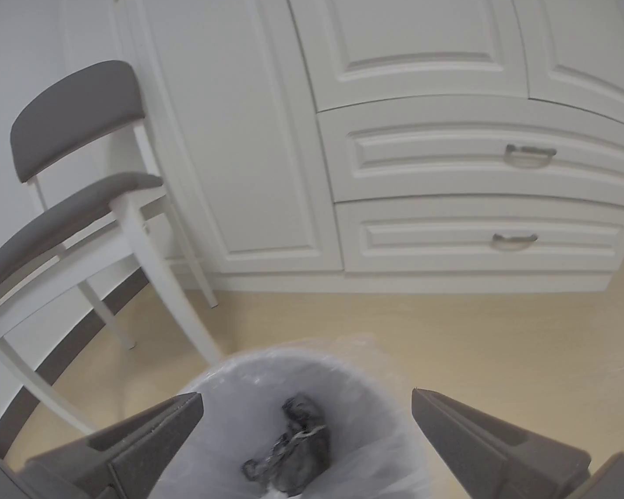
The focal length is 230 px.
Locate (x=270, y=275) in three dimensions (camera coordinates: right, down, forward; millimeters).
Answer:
(-123, 76, 663)

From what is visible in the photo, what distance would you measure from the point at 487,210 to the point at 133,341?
1.045 metres

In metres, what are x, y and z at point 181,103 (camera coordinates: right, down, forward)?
(-0.299, -0.355, 0.448)

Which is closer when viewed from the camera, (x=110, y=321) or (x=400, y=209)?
(x=400, y=209)

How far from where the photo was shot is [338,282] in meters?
0.606

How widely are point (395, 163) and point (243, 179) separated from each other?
331mm

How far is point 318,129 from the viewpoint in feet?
1.390

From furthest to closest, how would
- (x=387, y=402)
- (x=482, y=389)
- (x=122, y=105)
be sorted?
(x=122, y=105) → (x=482, y=389) → (x=387, y=402)

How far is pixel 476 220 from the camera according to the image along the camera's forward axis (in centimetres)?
41.8

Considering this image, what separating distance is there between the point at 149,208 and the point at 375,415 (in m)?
0.645

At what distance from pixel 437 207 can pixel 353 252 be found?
21.3 centimetres

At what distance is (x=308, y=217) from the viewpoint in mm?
525

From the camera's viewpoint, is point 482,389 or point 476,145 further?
point 476,145

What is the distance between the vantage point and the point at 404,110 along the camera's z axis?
361 millimetres

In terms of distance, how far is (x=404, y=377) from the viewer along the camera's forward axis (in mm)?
368

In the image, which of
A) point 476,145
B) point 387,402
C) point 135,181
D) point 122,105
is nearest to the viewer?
point 387,402

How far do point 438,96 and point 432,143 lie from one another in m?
0.085

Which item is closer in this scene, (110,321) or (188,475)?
(188,475)

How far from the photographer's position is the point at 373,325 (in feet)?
1.646

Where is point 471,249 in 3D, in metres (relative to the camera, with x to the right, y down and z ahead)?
(0.356, -0.010, 0.452)

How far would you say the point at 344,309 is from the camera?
570mm

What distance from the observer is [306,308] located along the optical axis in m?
0.605

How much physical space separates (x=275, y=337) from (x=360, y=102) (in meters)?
0.537
